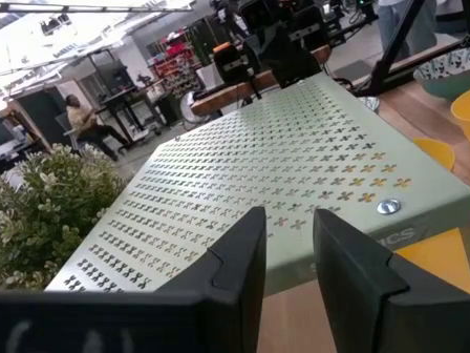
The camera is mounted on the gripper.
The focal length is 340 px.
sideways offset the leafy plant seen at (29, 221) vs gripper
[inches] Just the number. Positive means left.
+8.9
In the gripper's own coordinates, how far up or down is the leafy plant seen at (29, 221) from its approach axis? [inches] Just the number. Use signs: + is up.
-3.8
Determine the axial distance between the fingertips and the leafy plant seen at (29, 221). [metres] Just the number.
0.176
